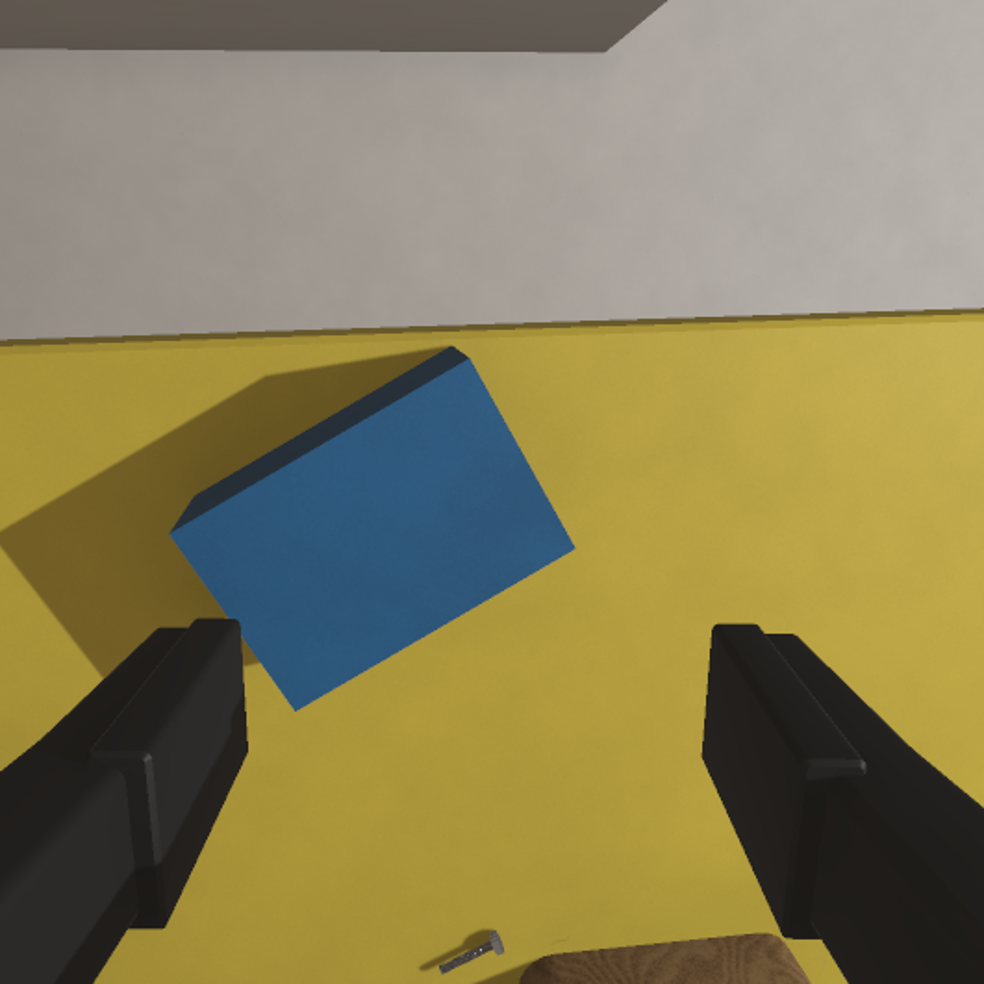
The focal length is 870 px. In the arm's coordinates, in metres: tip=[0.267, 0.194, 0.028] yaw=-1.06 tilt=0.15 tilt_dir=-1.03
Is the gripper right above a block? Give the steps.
Block: pixel (373, 529)
Spot straight below the gripper: (415, 494)
Gap right in the image ≈ -0.011 m
Gap up in the image ≈ -0.009 m
Image right, in the arm's axes = (cos(yaw), sin(yaw)) = (cos(-1.06), sin(-1.06)) = (0.489, -0.872)
Image up, in the arm's axes = (-sin(yaw), cos(yaw)) = (0.872, 0.489)
Move = gap right * image right + gap up * image up = -0.011 * (0.489, -0.872) + (-0.009) * (0.872, 0.489) = (-0.013, 0.005) m
Target = tip + move = (0.267, 0.194) + (-0.013, 0.005) = (0.254, 0.199) m
Distance to move = sqrt((-0.013)^2 + 0.005^2) = 0.014 m
Lined up (within 0.02 m)? 0.014 < 0.02, so yes
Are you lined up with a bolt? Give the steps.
Bolt: pixel (475, 953)
Spot straight below the gripper: (415, 494)
Gap right in the image ≈ 0.020 m
Gap up in the image ≈ -0.164 m
Image right, in the arm's axes = (cos(yaw), sin(yaw)) = (cos(-1.06), sin(-1.06)) = (0.489, -0.872)
Image up, in the arm's axes = (-sin(yaw), cos(yaw)) = (0.872, 0.489)
Move = gap right * image right + gap up * image up = 0.020 * (0.489, -0.872) + (-0.164) * (0.872, 0.489) = (-0.133, -0.098) m
Target = tip + move = (0.267, 0.194) + (-0.133, -0.098) = (0.134, 0.096) m
Distance to move = sqrt((-0.133)^2 + (-0.098)^2) = 0.165 m
Lined up (within 0.02 m)? 0.165 >= 0.02, so no
